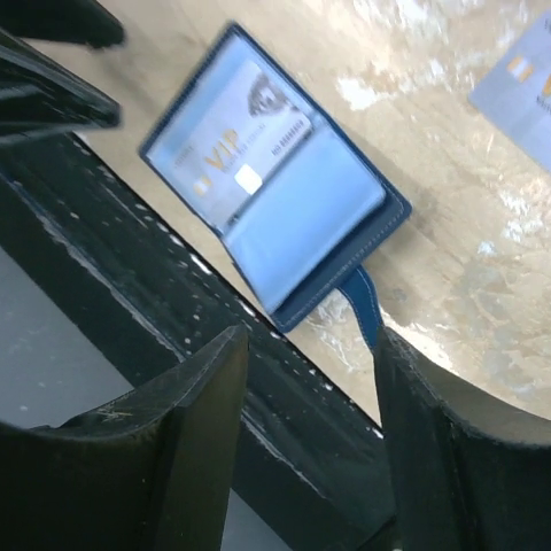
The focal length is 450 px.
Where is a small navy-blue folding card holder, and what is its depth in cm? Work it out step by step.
Pixel: (296, 203)
Edges: (182, 89), (378, 303)
Size in pixels = √((378 - 182)² + (303 - 89)²) = 290 px
Real size ≈ 17.5 cm
Depth = focal length × real size / size in pixels = 450 × 17.5 / 290 = 27.2 cm
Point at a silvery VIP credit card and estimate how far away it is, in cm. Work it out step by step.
Pixel: (250, 129)
Edges: (192, 192), (281, 92)
Size in pixels = √((281 - 192)² + (192 - 92)²) = 134 px
Real size ≈ 8.1 cm
Depth = focal length × real size / size in pixels = 450 × 8.1 / 134 = 27.2 cm
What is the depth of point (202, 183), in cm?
27.8
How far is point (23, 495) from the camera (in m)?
0.043
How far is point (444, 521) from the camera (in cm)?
7.0
